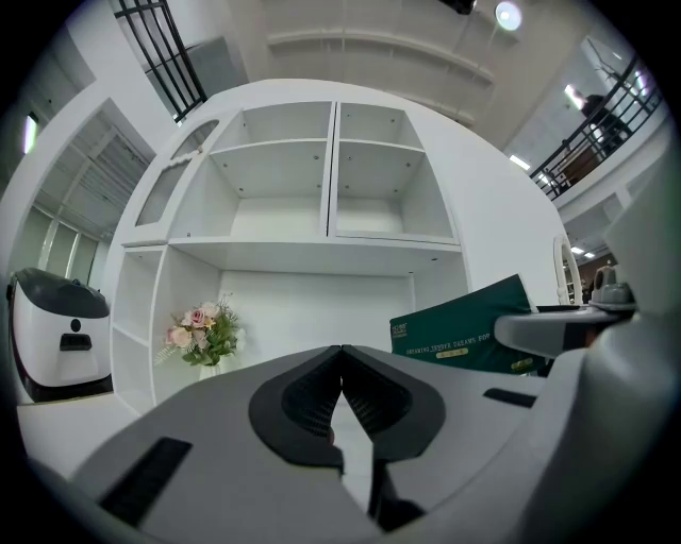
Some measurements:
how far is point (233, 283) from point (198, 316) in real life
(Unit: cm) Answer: approximately 25.0 cm
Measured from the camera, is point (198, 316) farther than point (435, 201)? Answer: no
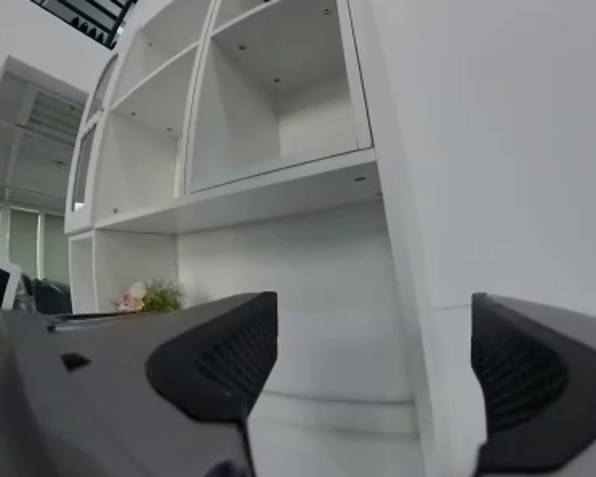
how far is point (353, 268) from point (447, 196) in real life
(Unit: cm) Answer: approximately 23.0 cm
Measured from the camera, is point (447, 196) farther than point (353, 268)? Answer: no
